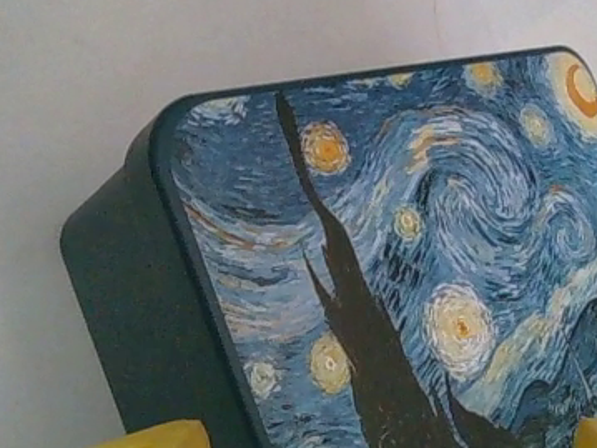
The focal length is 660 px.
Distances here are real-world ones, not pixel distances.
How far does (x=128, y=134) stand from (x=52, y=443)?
0.089m

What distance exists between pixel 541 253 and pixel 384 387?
2.77 inches

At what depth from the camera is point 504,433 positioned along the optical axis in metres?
0.154

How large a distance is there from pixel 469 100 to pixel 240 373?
0.102 metres

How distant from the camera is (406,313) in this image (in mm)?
147

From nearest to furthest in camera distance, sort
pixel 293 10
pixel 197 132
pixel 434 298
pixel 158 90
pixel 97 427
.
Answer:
pixel 197 132, pixel 434 298, pixel 97 427, pixel 158 90, pixel 293 10

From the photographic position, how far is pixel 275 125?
0.458 feet

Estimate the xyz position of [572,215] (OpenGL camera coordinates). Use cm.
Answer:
(8.5, 0.3, -19.4)

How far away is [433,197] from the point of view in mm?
161

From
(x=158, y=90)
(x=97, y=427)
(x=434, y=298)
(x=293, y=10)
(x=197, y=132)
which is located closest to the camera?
(x=197, y=132)

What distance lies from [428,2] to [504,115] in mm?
138

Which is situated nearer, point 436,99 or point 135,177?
point 135,177

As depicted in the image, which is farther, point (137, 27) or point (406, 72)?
point (137, 27)

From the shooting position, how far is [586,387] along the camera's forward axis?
0.579ft

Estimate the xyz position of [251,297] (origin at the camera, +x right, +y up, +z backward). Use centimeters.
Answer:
(-0.9, -1.4, -12.7)

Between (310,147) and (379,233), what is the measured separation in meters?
0.025

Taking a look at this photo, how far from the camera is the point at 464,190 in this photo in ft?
0.551

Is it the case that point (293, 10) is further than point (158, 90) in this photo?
Yes

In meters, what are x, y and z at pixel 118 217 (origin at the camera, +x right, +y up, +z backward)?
(-0.037, 0.001, -0.144)

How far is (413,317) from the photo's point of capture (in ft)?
0.485

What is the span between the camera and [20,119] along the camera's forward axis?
18.9 cm

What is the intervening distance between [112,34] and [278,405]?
138mm

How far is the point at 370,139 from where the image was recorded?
0.154m
